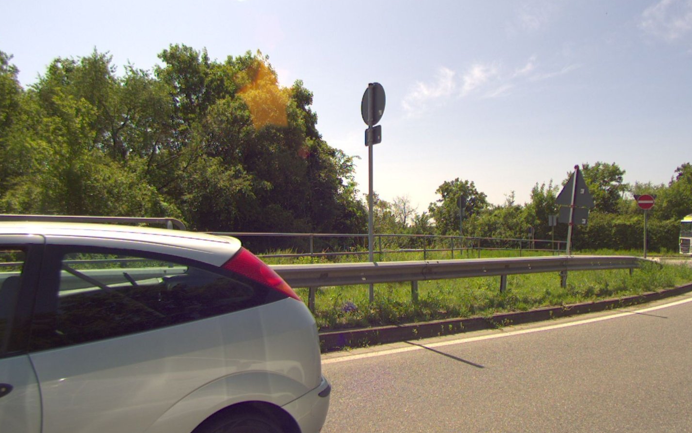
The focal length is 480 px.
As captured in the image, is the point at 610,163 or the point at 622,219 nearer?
the point at 622,219

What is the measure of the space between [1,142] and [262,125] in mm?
11044

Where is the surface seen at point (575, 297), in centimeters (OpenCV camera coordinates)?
(423, 144, 899)

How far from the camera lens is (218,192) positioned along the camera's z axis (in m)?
21.8

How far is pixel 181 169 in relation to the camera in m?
20.2

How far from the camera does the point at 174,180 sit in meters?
20.2

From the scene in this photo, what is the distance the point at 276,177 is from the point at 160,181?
587cm

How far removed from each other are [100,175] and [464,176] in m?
57.8

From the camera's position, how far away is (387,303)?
7.08 meters

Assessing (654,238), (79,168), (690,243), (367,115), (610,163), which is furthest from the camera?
(610,163)

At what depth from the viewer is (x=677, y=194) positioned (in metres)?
49.1

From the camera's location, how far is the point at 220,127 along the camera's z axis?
21.7 meters

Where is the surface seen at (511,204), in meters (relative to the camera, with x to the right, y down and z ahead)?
(20.74, -1.48, 60.81)

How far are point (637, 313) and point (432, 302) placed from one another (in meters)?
3.72

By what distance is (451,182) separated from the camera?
68.9m

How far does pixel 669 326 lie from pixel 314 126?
29166 millimetres

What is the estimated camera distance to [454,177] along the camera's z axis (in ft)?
226

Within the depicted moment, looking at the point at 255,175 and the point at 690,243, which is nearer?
the point at 255,175

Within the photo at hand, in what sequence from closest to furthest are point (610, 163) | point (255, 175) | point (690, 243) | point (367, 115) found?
point (367, 115) → point (255, 175) → point (690, 243) → point (610, 163)

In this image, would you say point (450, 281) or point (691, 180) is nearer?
point (450, 281)

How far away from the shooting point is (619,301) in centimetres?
962

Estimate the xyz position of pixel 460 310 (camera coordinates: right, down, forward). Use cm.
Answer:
(173, 137, 729)

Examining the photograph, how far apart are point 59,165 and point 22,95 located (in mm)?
11210
